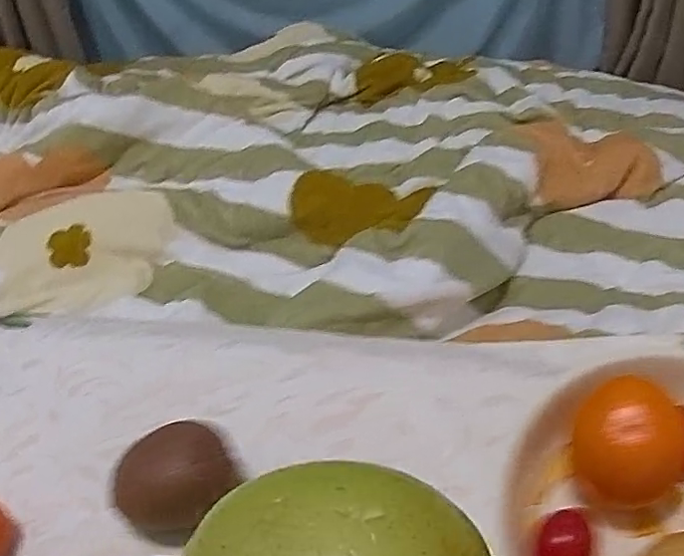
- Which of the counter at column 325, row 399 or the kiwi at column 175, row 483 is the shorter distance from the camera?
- The closer one is the kiwi.
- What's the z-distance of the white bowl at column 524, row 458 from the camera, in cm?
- About 25.2 cm.
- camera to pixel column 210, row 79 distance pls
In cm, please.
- Depth: 104.1 cm.
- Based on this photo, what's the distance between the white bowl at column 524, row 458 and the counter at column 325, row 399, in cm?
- roughly 11.4 cm
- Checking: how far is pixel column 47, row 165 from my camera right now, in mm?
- About 875 mm.
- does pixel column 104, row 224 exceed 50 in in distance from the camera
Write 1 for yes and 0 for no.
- 0
